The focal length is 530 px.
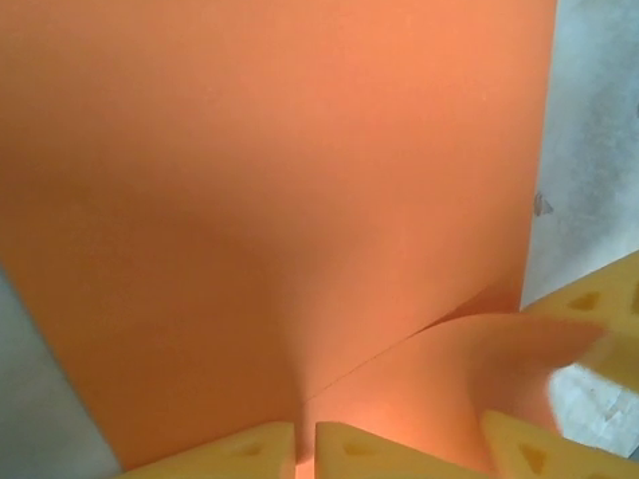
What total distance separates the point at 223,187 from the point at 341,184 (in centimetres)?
2.1

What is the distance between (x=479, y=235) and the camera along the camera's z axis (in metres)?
0.113

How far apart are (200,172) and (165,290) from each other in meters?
0.016

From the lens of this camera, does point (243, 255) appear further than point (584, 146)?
No

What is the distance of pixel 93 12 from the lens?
0.051 meters

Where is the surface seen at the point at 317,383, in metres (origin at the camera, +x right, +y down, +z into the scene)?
(0.000, 0.025, 0.092)

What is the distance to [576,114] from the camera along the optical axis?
12.6cm

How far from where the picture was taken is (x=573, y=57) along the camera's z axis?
117 mm

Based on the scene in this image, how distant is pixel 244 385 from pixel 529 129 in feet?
0.258

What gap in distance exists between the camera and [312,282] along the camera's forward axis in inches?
3.28

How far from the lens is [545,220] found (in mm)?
134

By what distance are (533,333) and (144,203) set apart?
0.087 metres

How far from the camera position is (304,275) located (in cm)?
8.2

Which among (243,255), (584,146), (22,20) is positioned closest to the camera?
(22,20)

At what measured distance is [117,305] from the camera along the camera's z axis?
0.063 meters

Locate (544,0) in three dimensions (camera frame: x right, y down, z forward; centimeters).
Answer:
(4.2, -4.5, 10.1)

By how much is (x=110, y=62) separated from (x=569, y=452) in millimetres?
89

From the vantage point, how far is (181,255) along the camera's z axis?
0.066 m

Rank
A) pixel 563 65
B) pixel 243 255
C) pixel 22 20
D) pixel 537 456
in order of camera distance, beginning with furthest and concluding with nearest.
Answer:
pixel 563 65, pixel 537 456, pixel 243 255, pixel 22 20

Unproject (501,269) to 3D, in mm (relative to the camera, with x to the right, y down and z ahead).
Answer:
(42, 7, 124)

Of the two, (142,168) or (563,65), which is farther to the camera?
(563,65)

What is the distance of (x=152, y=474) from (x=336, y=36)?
63 mm

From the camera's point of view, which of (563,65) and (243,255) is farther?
(563,65)
